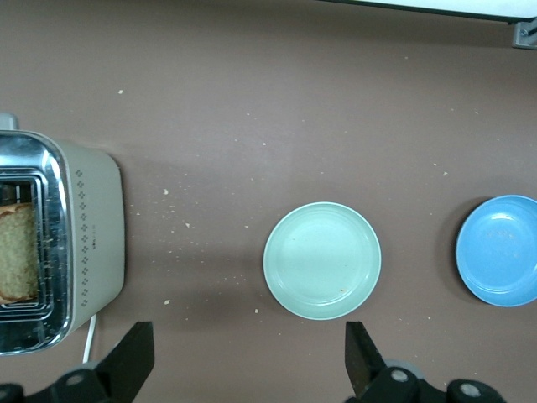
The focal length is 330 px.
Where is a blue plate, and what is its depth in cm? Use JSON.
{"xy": [503, 250], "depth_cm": 58.2}
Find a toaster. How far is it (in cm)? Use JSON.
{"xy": [88, 236], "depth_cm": 40.0}
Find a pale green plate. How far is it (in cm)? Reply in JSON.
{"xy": [323, 261], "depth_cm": 56.0}
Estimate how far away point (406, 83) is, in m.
0.563
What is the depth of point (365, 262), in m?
0.562
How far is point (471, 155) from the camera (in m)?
0.578
